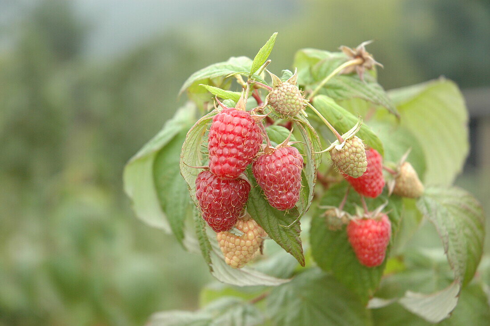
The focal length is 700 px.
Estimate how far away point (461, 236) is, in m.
0.281
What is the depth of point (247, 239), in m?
0.231
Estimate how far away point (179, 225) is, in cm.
28.4
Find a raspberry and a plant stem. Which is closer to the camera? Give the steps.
Raspberry: at (233, 142), depth ≈ 20.7 cm
Plant stem: at (335, 73), depth ≈ 26.3 cm
Comparison: 20.7 < 26.3
Closer to the camera: raspberry
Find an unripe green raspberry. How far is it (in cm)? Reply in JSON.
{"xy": [242, 243], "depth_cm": 23.1}
